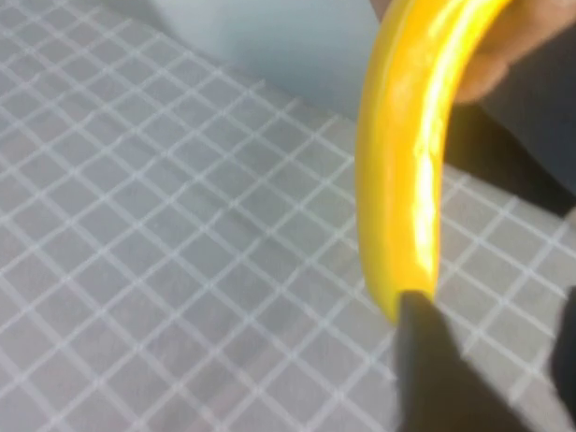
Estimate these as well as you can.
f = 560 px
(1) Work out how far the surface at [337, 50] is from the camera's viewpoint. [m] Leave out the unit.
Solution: 0.634
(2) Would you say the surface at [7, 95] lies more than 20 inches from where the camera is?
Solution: yep
